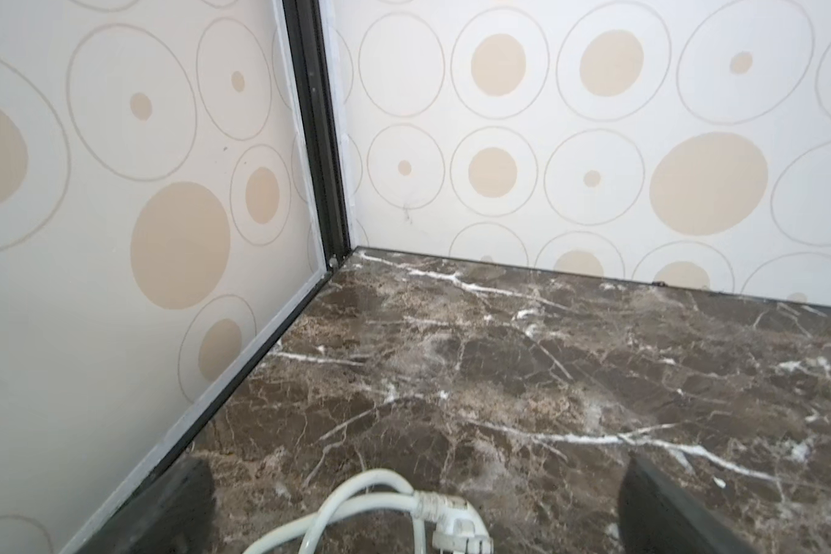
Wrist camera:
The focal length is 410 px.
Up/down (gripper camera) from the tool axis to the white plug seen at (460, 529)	down
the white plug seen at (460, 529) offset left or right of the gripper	2.4 cm to the right
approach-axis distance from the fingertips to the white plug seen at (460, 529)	6.9 cm
